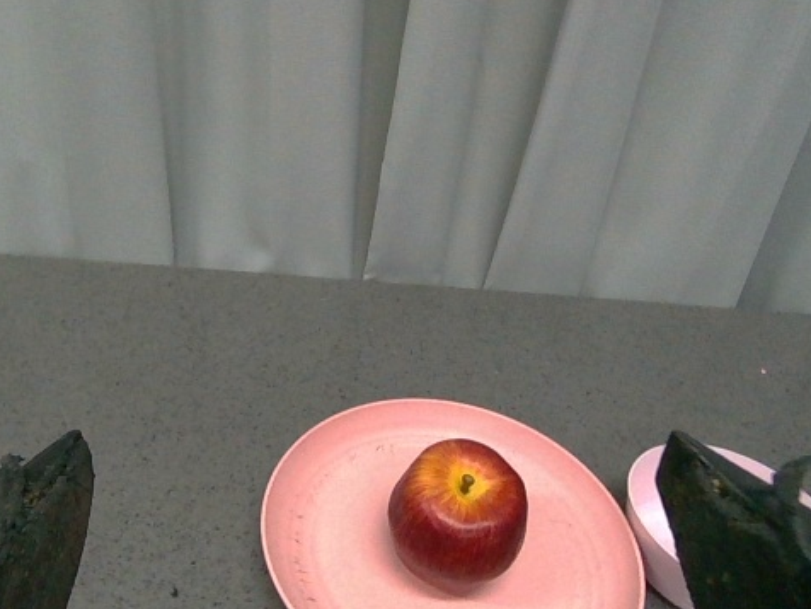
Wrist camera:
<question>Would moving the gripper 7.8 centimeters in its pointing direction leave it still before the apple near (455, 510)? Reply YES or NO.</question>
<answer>YES.</answer>
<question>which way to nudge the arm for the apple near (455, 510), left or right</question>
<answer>Right.</answer>
